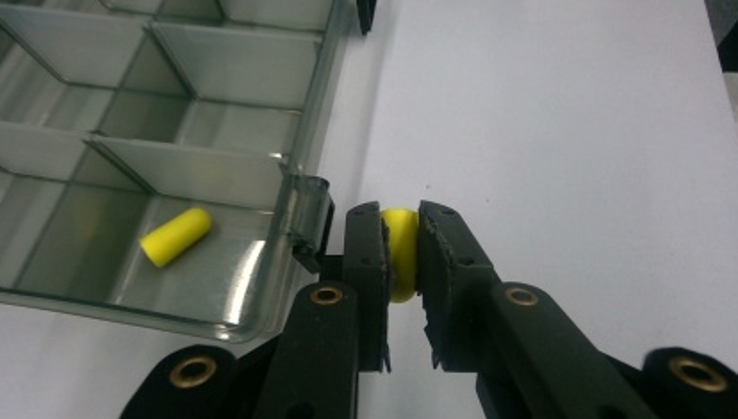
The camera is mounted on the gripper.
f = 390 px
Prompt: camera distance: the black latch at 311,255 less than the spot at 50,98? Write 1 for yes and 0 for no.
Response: 1

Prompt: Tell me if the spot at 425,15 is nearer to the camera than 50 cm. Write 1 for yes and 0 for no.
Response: 1

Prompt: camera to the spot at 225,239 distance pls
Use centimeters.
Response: 14.9

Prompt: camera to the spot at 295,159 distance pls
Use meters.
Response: 0.118

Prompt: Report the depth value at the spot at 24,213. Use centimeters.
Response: 15.3

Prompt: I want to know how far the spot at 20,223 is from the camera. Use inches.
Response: 5.9

